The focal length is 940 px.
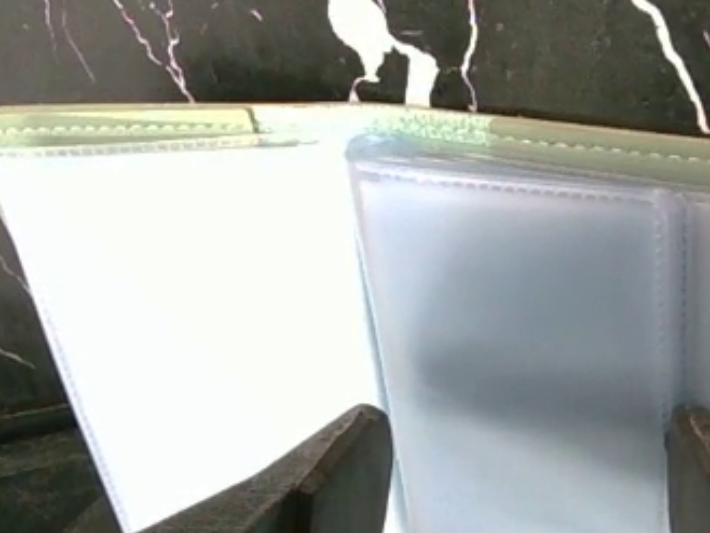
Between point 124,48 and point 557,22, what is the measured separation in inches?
3.64

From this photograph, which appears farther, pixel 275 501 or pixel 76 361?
pixel 76 361

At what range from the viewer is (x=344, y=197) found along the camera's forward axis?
0.165 metres

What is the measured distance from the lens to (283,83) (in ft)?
0.575

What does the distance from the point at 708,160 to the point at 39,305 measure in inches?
5.01

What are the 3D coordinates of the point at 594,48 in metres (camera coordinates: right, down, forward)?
(0.035, -0.032, 0.136)

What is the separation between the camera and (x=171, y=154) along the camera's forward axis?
0.170 meters

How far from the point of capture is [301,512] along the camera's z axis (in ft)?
0.332

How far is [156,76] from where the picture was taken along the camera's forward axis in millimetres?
194

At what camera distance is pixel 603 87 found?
0.138 metres

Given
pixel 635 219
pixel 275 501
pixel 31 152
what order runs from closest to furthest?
pixel 275 501, pixel 635 219, pixel 31 152

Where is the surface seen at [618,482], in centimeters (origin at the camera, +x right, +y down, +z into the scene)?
(4.4, 3.7, 15.2)

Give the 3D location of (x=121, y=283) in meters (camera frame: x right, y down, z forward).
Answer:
(-0.041, 0.003, 0.184)

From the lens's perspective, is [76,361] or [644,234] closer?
[644,234]

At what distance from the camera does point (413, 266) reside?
15.6 cm

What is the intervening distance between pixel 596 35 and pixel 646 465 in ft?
0.227

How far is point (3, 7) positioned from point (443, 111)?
0.340 ft

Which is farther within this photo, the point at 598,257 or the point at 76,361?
the point at 76,361

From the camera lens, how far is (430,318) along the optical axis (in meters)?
0.159

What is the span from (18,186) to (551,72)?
96 millimetres

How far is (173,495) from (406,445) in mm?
57

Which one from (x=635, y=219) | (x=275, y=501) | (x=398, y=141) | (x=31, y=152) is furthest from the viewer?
(x=31, y=152)

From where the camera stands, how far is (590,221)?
0.133 meters
